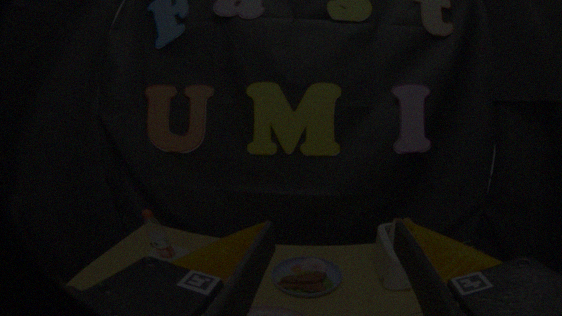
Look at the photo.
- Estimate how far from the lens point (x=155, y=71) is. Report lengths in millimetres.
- 917 mm
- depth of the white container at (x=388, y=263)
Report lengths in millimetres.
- 531 mm
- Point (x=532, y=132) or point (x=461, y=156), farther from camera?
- point (x=461, y=156)
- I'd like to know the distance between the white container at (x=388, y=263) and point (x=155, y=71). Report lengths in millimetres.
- 1184 mm
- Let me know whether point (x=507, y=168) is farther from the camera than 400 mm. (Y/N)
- Y
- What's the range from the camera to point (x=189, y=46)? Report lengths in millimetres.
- 881 mm
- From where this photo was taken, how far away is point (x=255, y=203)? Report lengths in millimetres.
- 954 mm
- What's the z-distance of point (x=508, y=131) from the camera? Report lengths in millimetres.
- 643 mm
